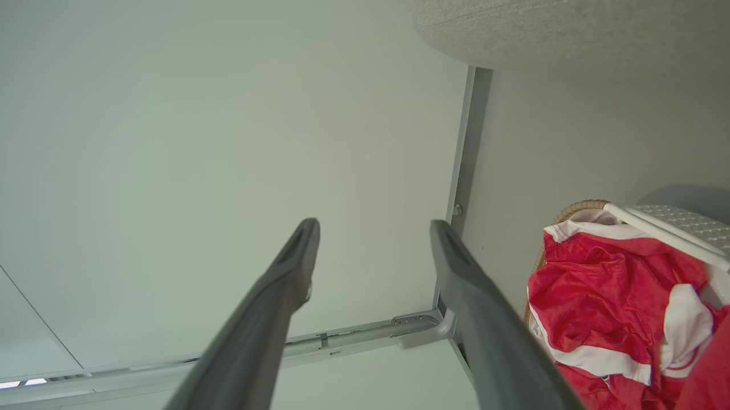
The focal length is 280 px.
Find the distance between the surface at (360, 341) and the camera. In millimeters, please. 917
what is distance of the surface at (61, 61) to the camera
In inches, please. 19.7
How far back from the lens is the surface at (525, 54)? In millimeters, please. 221
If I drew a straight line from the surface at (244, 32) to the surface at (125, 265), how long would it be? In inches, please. 25.9
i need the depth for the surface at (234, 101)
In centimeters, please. 59.6
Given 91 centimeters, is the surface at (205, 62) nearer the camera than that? yes
